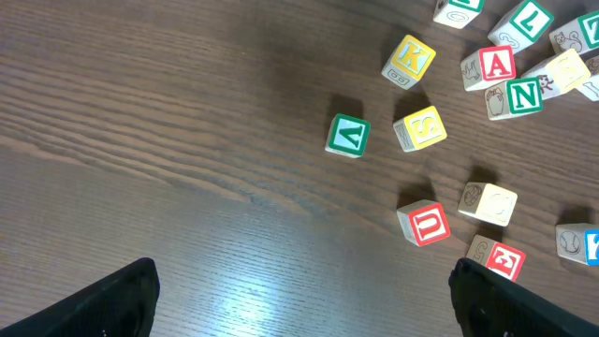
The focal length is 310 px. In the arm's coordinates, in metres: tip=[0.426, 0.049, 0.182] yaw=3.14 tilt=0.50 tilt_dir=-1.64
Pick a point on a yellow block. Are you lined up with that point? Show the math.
Yellow block: pixel (413, 57)
Spot straight below the gripper: (293, 215)
Offset right in the picture: about 0.102 m
Offset up in the picture: about 0.138 m
Picture right, in the arm's axes = (cos(yaw), sin(yaw)) = (cos(3.14), sin(3.14)) = (-1.000, 0.002)
Picture up, in the arm's axes = (-sin(yaw), cos(yaw)) = (-0.002, -1.000)
Move = offset right * picture right + offset up * picture up = 0.102 * (-1.000, 0.002) + 0.138 * (-0.002, -1.000) = (-0.102, -0.138) m
Goal = tip + move = (0.426, 0.049) + (-0.102, -0.138) = (0.324, -0.089) m
Length of the move = sqrt((-0.102)^2 + (-0.138)^2) = 0.172 m
Lined up (within 0.02 m)? 0.172 >= 0.02, so no
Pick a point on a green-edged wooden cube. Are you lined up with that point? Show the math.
Green-edged wooden cube: pixel (350, 129)
Spot straight below the gripper: (293, 215)
Offset right in the picture: about 0.048 m
Offset up in the picture: about 0.075 m
Picture right, in the arm's axes = (cos(yaw), sin(yaw)) = (cos(3.14), sin(3.14)) = (-1.000, 0.002)
Picture up, in the arm's axes = (-sin(yaw), cos(yaw)) = (-0.002, -1.000)
Move = offset right * picture right + offset up * picture up = 0.048 * (-1.000, 0.002) + 0.075 * (-0.002, -1.000) = (-0.048, -0.075) m
Goal = tip + move = (0.426, 0.049) + (-0.048, -0.075) = (0.378, -0.026) m
Length of the move = sqrt((-0.048)^2 + (-0.075)^2) = 0.089 m
Lined up (within 0.02 m)? 0.089 >= 0.02, so no
